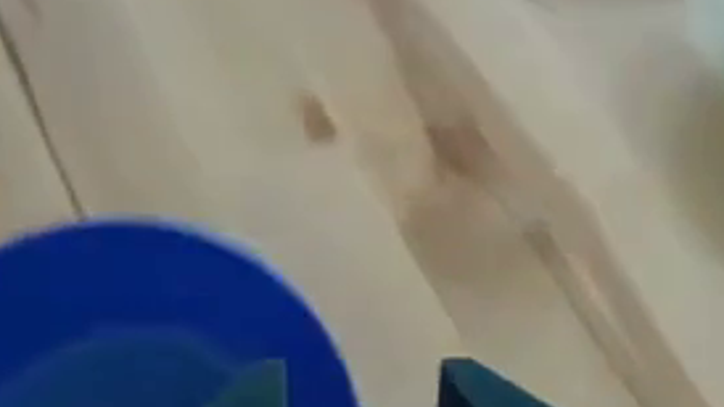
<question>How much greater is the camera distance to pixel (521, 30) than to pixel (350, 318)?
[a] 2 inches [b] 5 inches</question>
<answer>a</answer>
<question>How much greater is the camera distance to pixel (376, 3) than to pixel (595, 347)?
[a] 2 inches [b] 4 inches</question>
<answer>a</answer>
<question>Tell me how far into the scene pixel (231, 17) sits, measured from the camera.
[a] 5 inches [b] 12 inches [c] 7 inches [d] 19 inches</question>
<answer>b</answer>
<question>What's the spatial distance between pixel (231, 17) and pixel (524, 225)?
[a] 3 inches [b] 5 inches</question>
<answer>b</answer>
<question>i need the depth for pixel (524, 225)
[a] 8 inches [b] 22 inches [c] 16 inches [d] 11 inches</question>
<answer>d</answer>
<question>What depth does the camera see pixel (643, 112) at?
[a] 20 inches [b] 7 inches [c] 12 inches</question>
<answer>c</answer>
